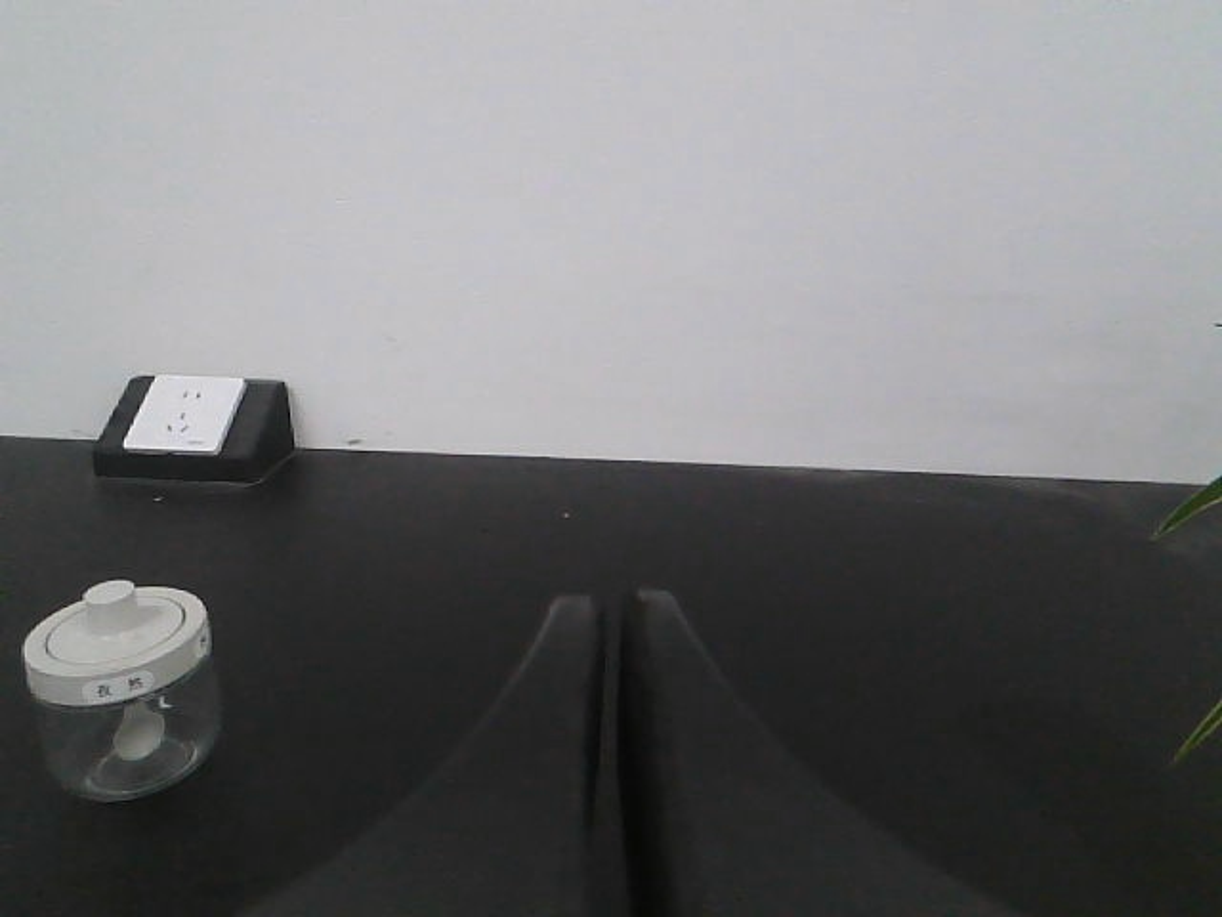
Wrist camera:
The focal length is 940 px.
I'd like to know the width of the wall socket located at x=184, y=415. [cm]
9.0 cm
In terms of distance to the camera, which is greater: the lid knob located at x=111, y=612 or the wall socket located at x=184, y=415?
The wall socket
